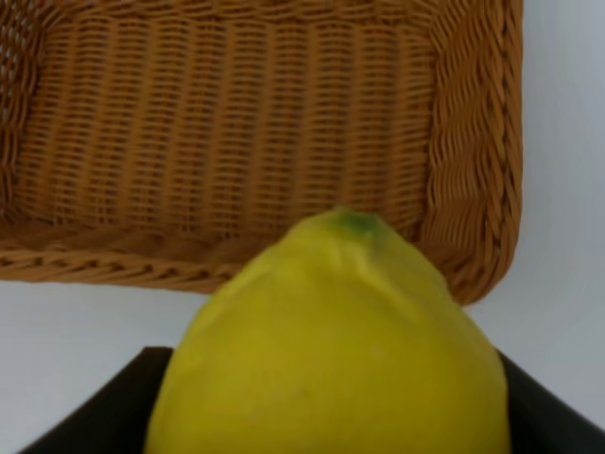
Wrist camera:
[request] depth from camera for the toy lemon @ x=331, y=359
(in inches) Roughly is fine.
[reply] about 3 inches
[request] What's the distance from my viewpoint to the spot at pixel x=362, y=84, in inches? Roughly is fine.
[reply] about 12 inches
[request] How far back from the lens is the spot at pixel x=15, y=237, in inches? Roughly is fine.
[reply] about 11 inches
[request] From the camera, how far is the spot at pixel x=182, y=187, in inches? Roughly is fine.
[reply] about 12 inches
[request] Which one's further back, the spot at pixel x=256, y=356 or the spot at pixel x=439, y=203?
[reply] the spot at pixel x=439, y=203
